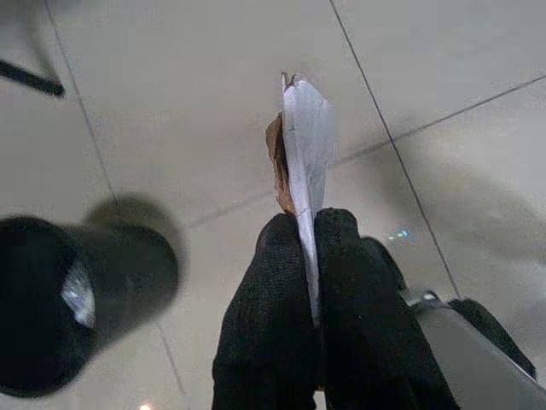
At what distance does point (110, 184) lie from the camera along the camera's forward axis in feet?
2.404

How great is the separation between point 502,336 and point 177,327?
0.579 meters

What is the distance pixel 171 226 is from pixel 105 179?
184mm

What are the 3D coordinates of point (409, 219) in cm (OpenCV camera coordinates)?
(23.6, 2.4, 60.9)

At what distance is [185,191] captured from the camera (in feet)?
2.280

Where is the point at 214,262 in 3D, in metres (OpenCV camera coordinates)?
(-0.120, 0.113, 0.689)

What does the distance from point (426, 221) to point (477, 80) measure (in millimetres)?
252

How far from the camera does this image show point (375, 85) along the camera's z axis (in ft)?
2.014

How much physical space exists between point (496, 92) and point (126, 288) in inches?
26.63

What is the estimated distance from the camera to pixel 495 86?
576 mm

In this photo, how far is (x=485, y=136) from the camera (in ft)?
1.909

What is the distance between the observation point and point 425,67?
1.956 ft

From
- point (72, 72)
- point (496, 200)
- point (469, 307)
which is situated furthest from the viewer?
point (72, 72)

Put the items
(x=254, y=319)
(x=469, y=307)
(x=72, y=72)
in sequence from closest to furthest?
(x=254, y=319), (x=469, y=307), (x=72, y=72)

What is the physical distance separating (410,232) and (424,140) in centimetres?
16.3

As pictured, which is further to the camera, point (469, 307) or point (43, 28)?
point (43, 28)

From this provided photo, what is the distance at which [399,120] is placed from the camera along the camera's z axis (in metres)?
0.608

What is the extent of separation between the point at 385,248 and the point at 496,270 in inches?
7.32

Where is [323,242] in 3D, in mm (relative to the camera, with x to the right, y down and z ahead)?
(10, 8, 73)

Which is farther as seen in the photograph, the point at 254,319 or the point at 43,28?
the point at 43,28

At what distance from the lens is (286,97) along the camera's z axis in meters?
0.086

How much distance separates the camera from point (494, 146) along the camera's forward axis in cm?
58.0
